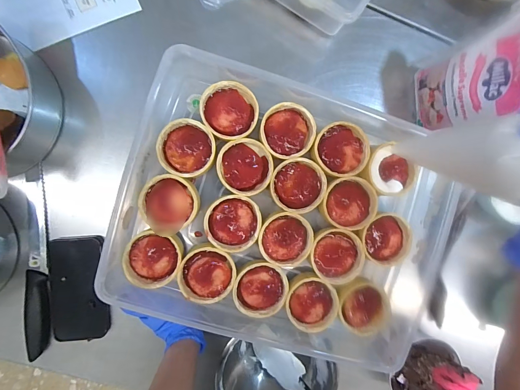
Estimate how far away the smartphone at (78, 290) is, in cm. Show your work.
Opposite edges: (75, 237), (82, 340)
Actual size across the view ≈ 15.0 cm
Apparent size = √((82 - 75)² + (340 - 237)²) = 103 px
Focal length ≈ 300 px
Depth = focal length × actual size / apparent size = 300 × 15.0 / 103 = 43.7 cm
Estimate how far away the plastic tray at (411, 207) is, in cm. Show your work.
Opposite edges: (123, 168), (439, 268)
Actual size across the view ≈ 39.9 cm
Apparent size = √((439 - 123)² + (268 - 168)²) = 331 px
Depth = focal length × actual size / apparent size = 300 × 39.9 / 331 = 36.2 cm
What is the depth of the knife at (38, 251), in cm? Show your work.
Opposite edges: (32, 169), (38, 357)
Actual size across the view ≈ 26.9 cm
Apparent size = √((38 - 32)² + (357 - 169)²) = 188 px
Depth = focal length × actual size / apparent size = 300 × 26.9 / 188 = 42.9 cm
